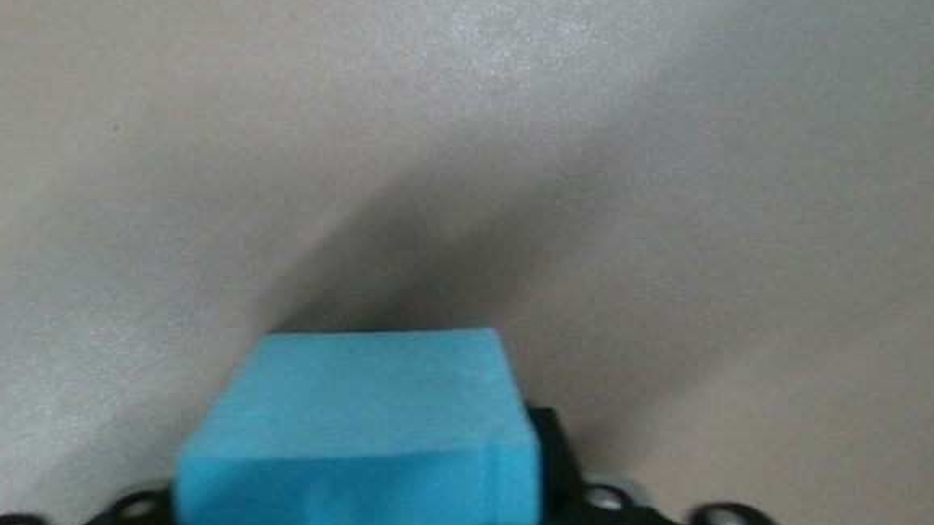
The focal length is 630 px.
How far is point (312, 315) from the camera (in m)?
0.16
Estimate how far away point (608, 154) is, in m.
0.15
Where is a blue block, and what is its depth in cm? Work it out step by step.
Pixel: (359, 457)
Edges: (180, 457), (538, 457)
Apparent size = 538 - 180 = 358 px
Actual size: about 5.6 cm
Depth = focal length * actual size / apparent size = 630 * 5.6 / 358 = 9.9 cm
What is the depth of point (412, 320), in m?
0.16
